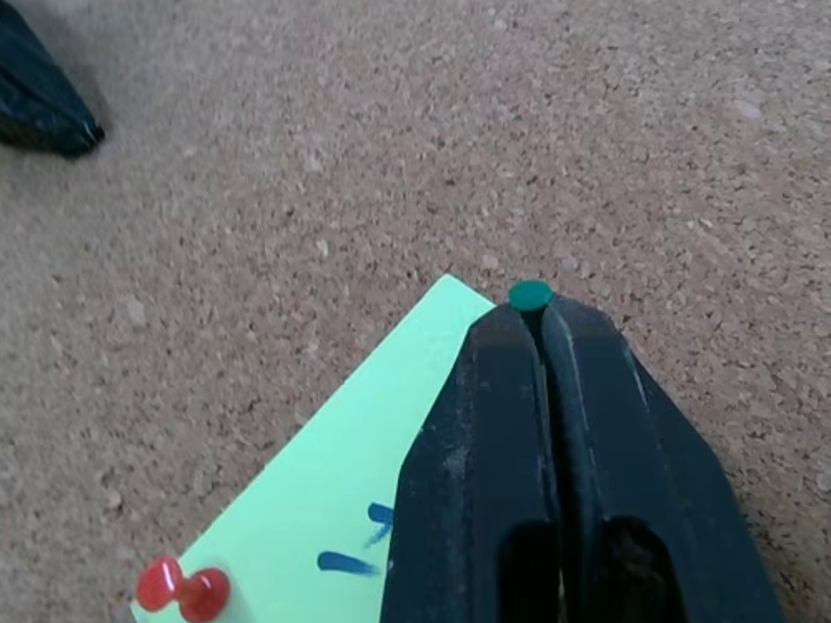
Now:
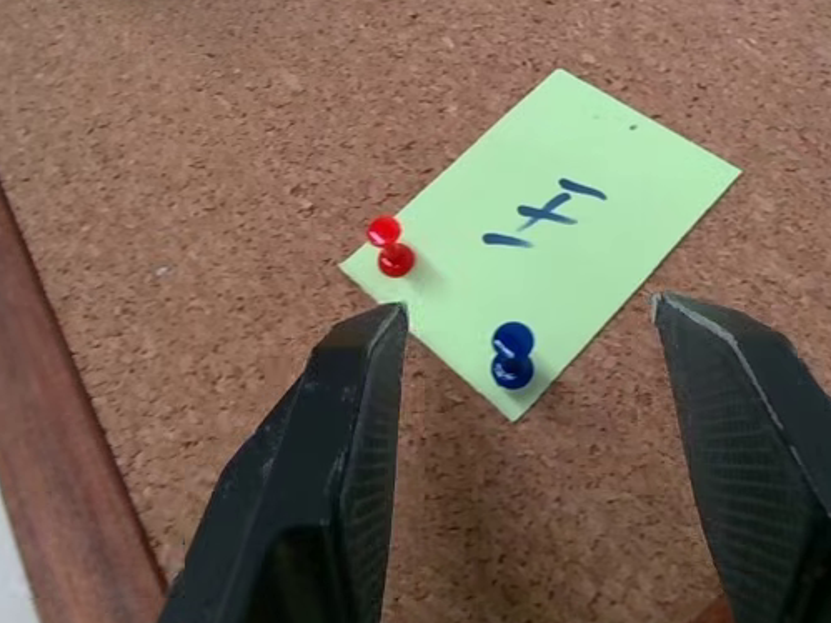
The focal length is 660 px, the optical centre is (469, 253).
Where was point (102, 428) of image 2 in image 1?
out of view
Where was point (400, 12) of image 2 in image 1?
[275, 208]
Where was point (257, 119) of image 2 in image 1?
[87, 368]
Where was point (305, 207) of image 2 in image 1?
[112, 505]
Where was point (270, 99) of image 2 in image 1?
[108, 338]
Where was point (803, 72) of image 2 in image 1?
[777, 269]
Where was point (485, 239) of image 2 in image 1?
[321, 560]
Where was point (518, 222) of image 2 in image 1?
[367, 532]
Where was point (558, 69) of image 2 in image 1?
[447, 276]
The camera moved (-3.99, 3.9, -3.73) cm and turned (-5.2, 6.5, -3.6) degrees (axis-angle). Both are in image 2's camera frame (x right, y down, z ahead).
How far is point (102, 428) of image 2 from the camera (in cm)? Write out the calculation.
Same point in image 1: out of view, so can't triangulate
Estimated depth ≈ 12.1 cm
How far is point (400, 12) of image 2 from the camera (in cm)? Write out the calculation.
Same point in image 1: (275, 208)
Lens distortion: small
With the camera's turn undone = (275, 208) rotated by (5.2, -6.5, 3.6) degrees = (193, 129)
Disparity in x = 193 − 400 = -207 px
Pixels from centre = 193 − 469 = -276 px
Depth = (focal length × move right − pixels from centre × move ahead) / disparity = (660 × (-3.99) − (-276) × (-3.73)) / (-207) = (-2633.4 − 1029.48) / (-207) = -3662.88 / (-207) = 17.7 cm
